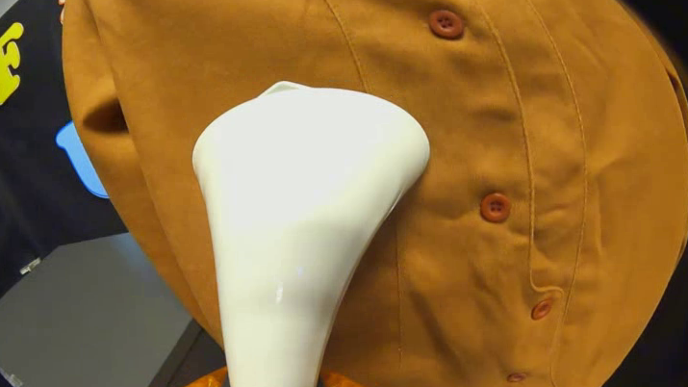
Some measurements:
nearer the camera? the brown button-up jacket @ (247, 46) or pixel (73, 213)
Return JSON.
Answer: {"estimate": "brown button-up jacket @ (247, 46)"}
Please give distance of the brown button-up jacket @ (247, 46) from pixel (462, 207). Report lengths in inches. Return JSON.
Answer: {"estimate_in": 5.0}
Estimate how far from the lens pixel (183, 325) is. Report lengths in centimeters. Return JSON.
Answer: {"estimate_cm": 17.9}
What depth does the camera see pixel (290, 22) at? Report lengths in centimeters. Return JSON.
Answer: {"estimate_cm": 12.0}
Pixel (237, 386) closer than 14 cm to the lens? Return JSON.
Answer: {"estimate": true}
